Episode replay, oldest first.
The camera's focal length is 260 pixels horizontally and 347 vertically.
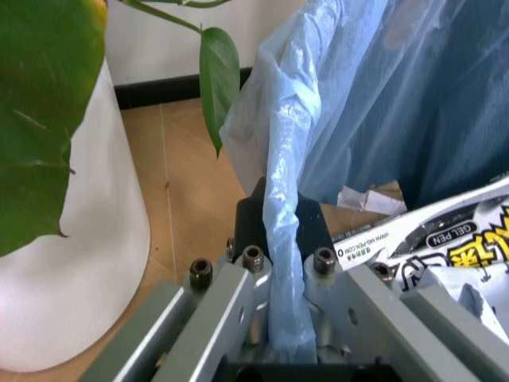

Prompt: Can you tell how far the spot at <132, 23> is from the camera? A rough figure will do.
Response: About 67 cm

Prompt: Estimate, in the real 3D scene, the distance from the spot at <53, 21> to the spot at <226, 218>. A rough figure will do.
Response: About 53 cm

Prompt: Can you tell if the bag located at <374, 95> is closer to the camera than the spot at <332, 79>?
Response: No

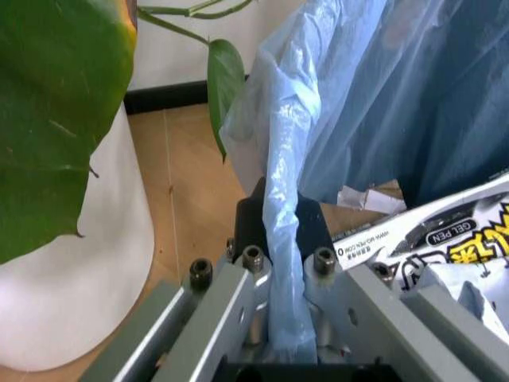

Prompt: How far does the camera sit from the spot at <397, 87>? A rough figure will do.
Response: About 17 cm

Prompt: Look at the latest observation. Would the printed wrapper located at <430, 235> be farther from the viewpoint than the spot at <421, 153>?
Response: No

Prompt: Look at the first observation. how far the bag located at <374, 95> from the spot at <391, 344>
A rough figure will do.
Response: About 14 cm

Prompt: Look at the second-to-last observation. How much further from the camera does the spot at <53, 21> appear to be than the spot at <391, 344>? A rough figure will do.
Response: About 3 cm

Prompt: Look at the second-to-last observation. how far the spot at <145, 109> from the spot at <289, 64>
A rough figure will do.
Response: About 77 cm

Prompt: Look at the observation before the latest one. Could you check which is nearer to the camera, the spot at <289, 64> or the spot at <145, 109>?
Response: The spot at <289, 64>

